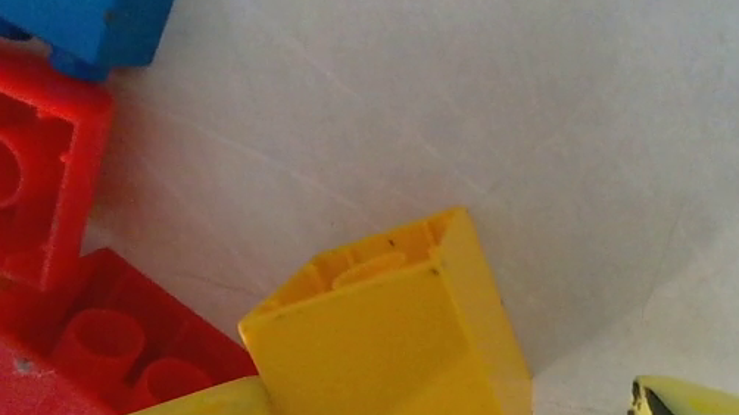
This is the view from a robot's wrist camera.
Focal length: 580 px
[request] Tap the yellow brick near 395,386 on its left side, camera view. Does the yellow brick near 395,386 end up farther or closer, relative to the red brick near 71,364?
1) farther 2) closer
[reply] 1
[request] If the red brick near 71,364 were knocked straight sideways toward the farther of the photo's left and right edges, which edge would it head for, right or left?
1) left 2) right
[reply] 2
